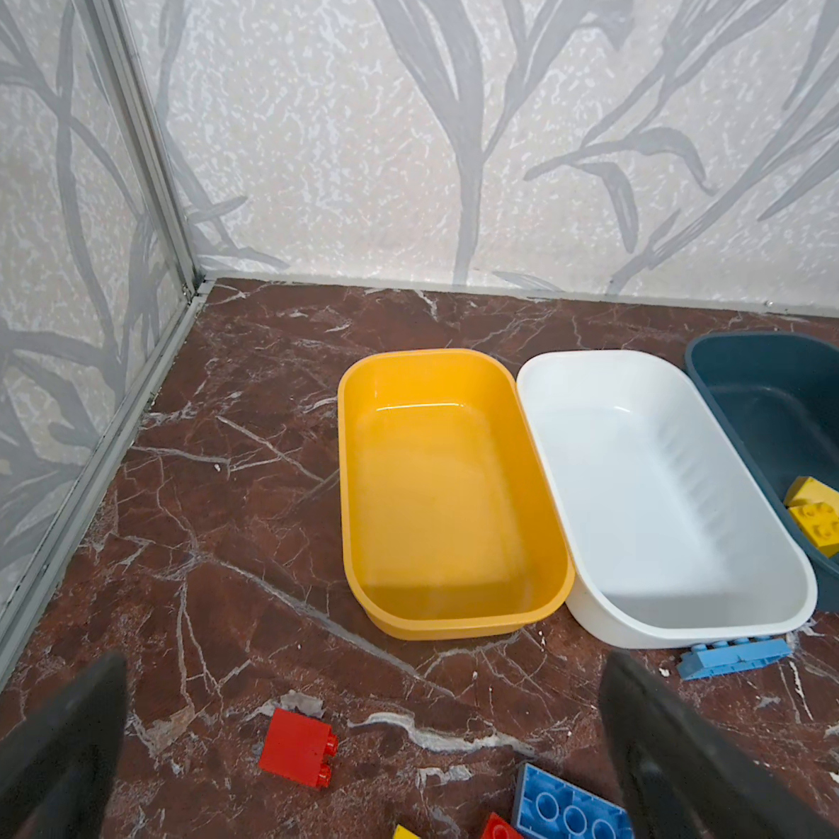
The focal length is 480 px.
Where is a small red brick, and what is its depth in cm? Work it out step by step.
Position in the image: (297, 748)
Endpoints: (266, 738), (329, 757)
Span in the image = √((329 - 266)² + (757 - 738)²) = 66 px
Actual span ≈ 4.1 cm
Distance = focal length × actual span / span in the image = 480 × 4.1 / 66 = 29.8 cm
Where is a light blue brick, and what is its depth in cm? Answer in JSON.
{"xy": [733, 655], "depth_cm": 32.3}
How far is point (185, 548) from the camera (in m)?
0.416
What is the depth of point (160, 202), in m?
0.606
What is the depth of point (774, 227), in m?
0.564
